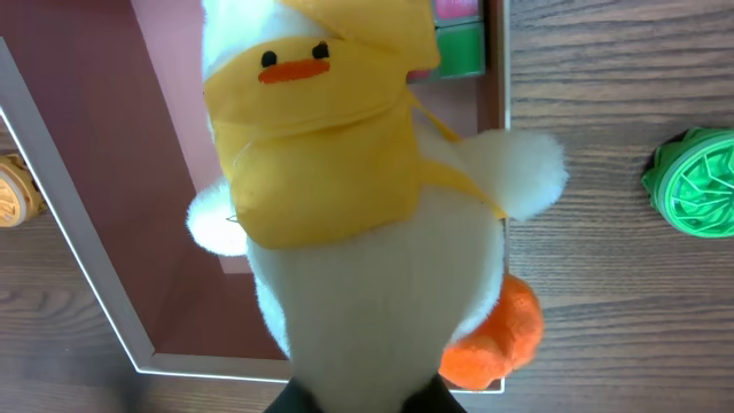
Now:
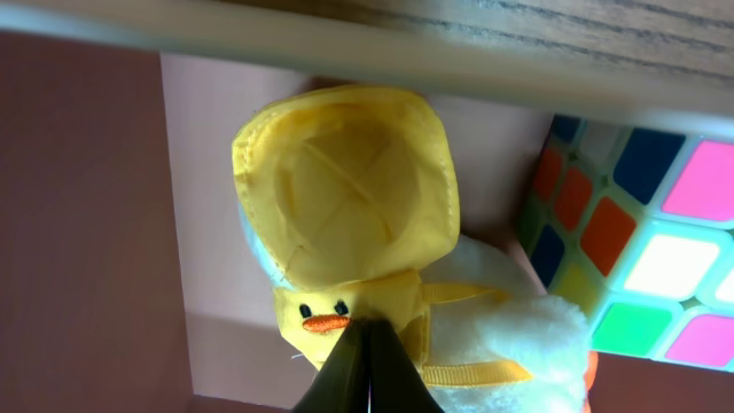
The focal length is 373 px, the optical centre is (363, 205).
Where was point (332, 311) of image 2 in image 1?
moved
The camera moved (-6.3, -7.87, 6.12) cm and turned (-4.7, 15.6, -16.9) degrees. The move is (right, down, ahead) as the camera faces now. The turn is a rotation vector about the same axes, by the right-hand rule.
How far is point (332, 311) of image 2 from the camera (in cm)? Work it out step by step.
In image 1: it moved, so can't triangulate
Depth by eye ≈ 9.7 cm
